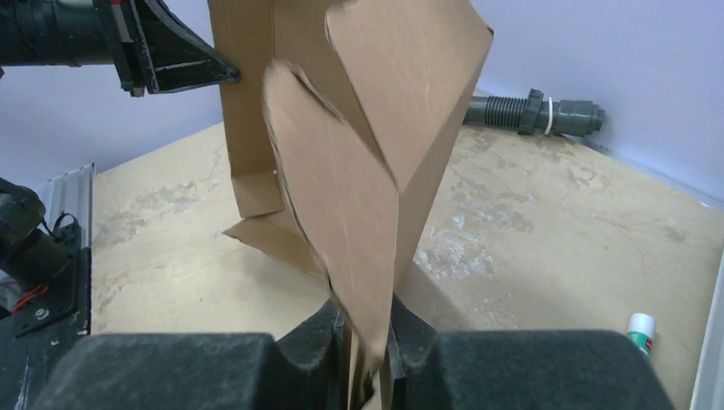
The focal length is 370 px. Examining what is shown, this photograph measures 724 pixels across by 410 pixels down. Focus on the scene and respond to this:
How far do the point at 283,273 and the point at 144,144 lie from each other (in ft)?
1.660

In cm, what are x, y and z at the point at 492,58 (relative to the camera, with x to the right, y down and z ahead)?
(22.7, -27.9, 67.8)

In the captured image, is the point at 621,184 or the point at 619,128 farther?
the point at 619,128

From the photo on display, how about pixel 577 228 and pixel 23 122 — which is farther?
pixel 23 122

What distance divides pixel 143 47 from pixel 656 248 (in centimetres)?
55.1

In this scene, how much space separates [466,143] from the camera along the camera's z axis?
59.5 cm

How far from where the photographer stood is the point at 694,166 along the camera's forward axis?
462mm

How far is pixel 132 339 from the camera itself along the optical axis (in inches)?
1.33

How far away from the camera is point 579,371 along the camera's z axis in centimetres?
3.1

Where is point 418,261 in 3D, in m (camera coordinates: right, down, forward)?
(0.060, 0.062, 0.446)

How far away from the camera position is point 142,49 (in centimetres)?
31.6

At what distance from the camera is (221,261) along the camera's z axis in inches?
19.69

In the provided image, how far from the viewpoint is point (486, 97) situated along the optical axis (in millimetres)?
592

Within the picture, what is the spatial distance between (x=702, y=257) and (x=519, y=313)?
206 millimetres

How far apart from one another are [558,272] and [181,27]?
1.474 feet

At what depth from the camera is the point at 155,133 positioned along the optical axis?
0.755 metres

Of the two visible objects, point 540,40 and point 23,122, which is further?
point 23,122
